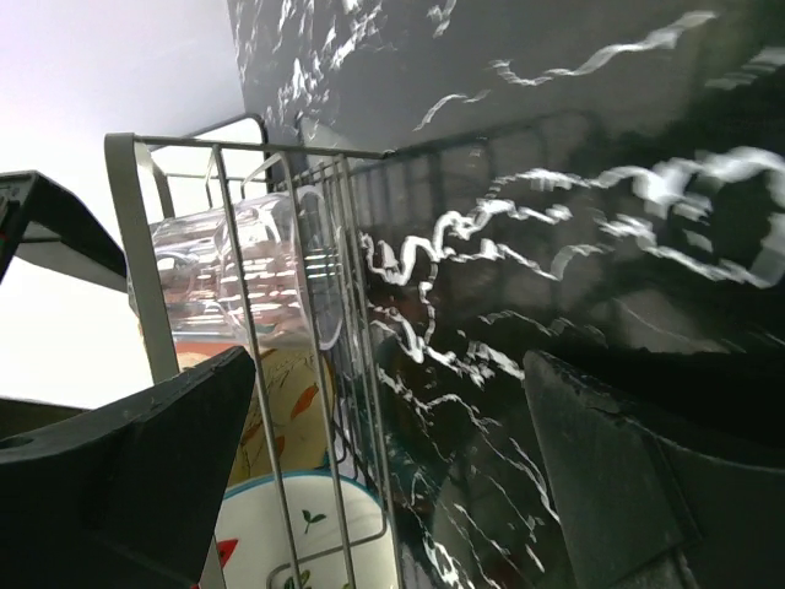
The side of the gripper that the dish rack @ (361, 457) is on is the left.
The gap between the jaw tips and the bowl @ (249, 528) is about 6 inches.
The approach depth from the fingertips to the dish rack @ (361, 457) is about 3 inches.
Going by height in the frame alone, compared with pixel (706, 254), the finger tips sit lower.
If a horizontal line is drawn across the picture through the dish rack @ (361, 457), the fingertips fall above it.
